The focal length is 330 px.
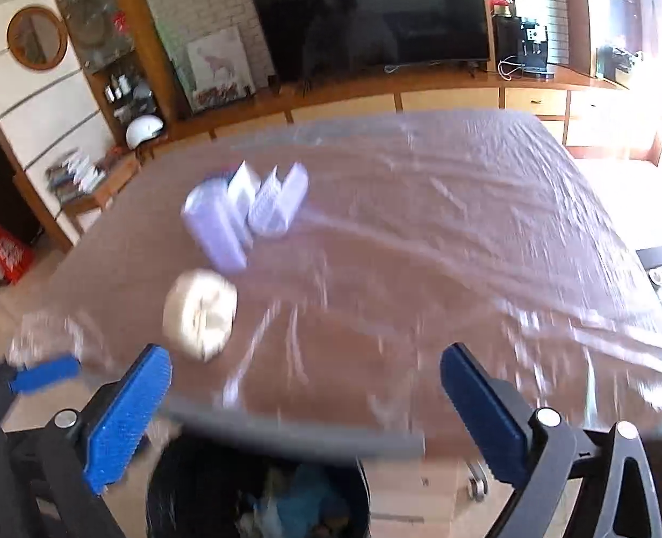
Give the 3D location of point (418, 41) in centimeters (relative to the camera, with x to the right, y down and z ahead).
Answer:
(49.9, -122.5, 144.5)

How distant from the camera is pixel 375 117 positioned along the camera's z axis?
47.4cm

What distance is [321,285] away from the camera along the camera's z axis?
259 mm

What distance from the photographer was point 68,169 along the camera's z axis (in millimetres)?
1352

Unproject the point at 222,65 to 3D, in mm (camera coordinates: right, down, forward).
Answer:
(-699, -1341, 1801)

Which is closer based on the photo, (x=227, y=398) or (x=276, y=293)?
(x=227, y=398)

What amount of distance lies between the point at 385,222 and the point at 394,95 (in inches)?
58.34

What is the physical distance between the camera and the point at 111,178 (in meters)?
1.58

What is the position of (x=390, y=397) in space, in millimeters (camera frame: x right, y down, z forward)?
(36, 77, 186)

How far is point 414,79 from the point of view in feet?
5.01

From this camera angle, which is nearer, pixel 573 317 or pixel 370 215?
pixel 573 317

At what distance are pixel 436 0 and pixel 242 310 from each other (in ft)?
6.09

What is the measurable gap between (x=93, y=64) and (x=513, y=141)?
2.56 metres

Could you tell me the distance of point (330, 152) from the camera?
41.6 cm

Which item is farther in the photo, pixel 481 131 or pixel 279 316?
pixel 481 131

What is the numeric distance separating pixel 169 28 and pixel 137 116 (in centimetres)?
67.2

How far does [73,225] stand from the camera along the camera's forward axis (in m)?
1.63

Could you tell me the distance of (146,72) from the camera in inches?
64.11

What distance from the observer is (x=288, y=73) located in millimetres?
1636

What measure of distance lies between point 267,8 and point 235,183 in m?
1.67

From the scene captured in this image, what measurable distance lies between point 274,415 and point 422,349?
0.335ft

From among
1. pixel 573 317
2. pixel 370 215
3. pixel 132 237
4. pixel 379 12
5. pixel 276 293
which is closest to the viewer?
pixel 573 317

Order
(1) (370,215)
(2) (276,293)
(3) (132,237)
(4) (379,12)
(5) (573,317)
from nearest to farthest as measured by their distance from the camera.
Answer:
1. (5) (573,317)
2. (2) (276,293)
3. (1) (370,215)
4. (3) (132,237)
5. (4) (379,12)
